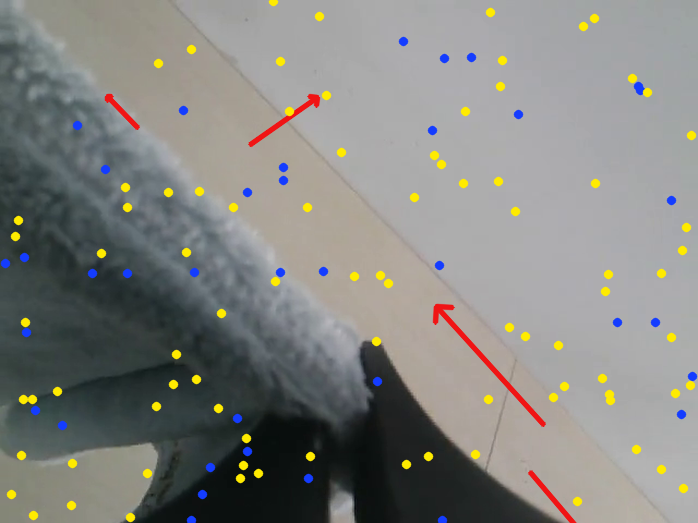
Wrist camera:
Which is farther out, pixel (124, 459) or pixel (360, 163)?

pixel (360, 163)

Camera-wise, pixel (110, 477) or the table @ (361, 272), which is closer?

pixel (110, 477)

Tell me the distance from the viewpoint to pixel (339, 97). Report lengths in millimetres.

around 635 mm

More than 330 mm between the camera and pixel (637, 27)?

yes

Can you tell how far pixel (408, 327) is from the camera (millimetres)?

around 702 mm

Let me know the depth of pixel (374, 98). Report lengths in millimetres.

around 613 mm

